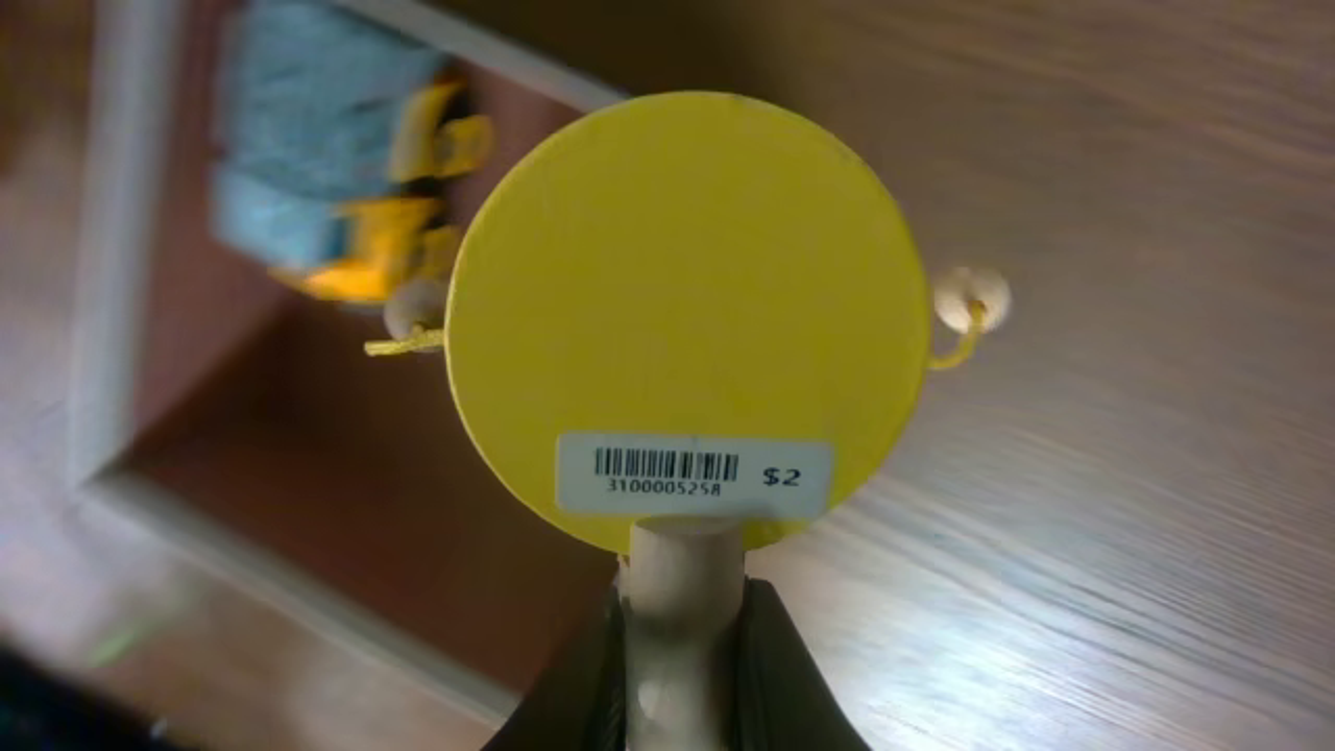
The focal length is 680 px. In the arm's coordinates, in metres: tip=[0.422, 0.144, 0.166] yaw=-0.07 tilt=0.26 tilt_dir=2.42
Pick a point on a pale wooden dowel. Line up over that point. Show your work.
Pale wooden dowel: at (683, 574)
Going straight down, the gripper lands at: (660, 621)
Gap right in the picture ≈ 0.007 m
Gap up in the picture ≈ 0.020 m
Picture right, in the arm's axes = (cos(yaw), sin(yaw)) = (cos(-0.07), sin(-0.07)) = (0.998, -0.070)
Picture up, in the arm's axes = (-sin(yaw), cos(yaw)) = (0.070, 0.998)
Move = gap right * picture right + gap up * picture up = 0.007 * (0.998, -0.070) + 0.020 * (0.070, 0.998) = (0.008, 0.019) m
Target = tip + move = (0.422, 0.144) + (0.008, 0.019) = (0.430, 0.163) m
Distance to move = sqrt(0.008^2 + 0.019^2) = 0.021 m
Lined up before the move (within 0.02 m)? 0.021 >= 0.02, so no
